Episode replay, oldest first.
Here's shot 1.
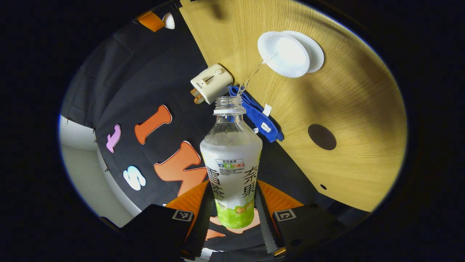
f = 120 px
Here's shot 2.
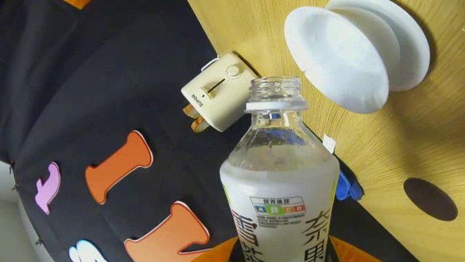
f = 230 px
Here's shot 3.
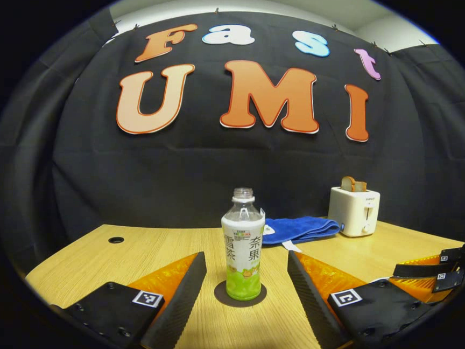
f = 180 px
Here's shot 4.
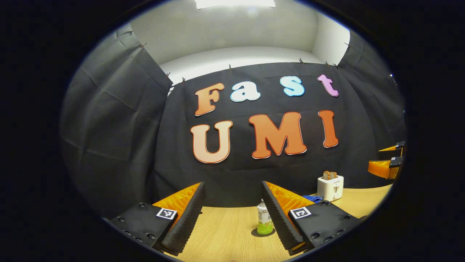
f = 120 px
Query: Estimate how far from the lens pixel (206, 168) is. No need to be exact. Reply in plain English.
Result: About 72 cm.
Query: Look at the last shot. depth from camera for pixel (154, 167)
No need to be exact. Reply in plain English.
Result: About 76 cm from the camera.
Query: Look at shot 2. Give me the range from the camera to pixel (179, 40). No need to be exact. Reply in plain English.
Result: Depth: 67 cm.
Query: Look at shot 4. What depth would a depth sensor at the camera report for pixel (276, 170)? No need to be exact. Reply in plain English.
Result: Its depth is about 63 cm.
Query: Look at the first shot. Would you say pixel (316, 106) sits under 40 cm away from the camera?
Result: yes
